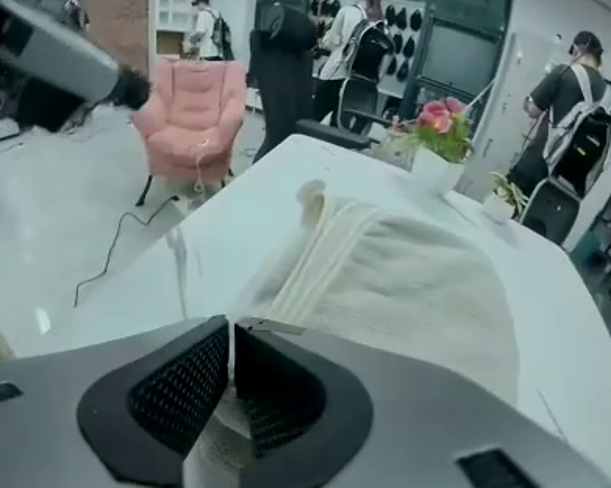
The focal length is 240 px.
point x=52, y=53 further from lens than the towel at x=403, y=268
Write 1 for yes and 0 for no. 0
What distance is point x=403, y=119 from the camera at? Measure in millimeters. 2837 mm
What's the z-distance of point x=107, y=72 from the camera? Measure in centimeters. 7.3 cm
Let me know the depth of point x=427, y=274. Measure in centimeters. 24.4 cm
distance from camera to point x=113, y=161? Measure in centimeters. 143.5 cm
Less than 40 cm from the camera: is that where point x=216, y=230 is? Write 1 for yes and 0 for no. 1
